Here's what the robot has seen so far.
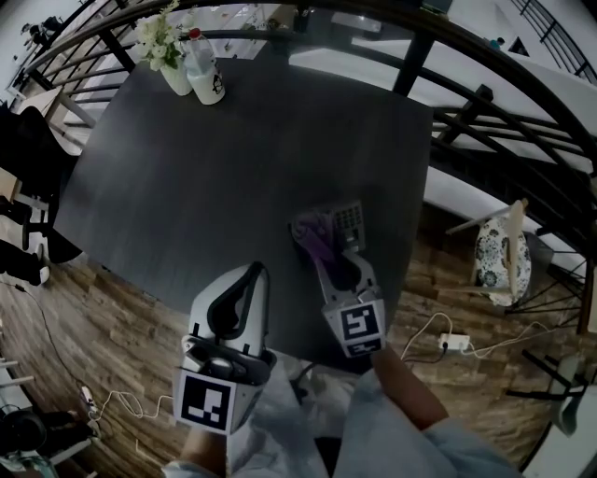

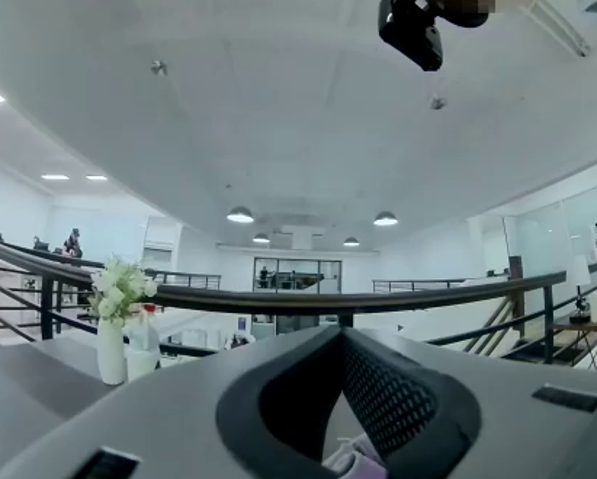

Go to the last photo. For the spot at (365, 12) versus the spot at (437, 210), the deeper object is the spot at (437, 210).
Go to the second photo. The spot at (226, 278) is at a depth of 7.90 m.
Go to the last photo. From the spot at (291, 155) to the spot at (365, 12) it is 2.98 m.
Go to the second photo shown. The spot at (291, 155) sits 4.28 m from the camera.
